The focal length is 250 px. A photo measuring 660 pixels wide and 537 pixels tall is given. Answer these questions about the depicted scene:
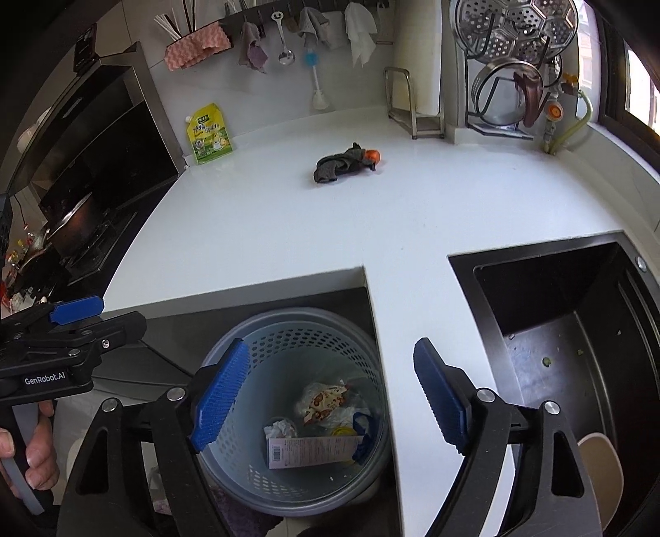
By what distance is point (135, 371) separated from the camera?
60.0 centimetres

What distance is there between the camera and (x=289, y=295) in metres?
0.306

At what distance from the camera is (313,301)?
326 millimetres

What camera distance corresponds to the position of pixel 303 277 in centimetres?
28.3

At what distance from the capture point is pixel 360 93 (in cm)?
57.7

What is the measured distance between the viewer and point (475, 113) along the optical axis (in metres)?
0.371

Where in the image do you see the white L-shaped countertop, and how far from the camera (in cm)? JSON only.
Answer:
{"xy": [309, 231], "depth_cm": 32.9}

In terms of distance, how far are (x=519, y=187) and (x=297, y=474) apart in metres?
0.605

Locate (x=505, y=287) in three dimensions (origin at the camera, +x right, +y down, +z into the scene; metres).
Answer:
(0.225, 0.007, 0.272)

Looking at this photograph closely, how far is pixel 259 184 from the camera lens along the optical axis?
45.1 cm

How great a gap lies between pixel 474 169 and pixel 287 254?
14.31 inches

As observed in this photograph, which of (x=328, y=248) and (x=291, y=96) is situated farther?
(x=291, y=96)

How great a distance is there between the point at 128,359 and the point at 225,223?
0.537 m

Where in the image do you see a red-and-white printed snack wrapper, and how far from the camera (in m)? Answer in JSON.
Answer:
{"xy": [325, 403], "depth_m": 0.447}

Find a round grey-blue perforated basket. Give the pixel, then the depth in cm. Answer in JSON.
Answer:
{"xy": [288, 326], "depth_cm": 34.9}

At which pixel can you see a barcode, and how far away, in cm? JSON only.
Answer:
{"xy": [277, 454], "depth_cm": 32.8}

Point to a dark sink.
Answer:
(569, 343)

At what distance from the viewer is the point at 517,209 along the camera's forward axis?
11.55 inches

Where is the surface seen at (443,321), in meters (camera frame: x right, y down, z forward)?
(0.103, 0.035, 0.215)

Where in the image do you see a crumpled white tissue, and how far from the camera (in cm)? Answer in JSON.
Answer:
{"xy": [280, 430], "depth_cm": 37.3}

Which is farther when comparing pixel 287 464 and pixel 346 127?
pixel 346 127

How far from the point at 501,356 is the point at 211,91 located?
0.869 metres

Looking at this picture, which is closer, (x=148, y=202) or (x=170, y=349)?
(x=170, y=349)
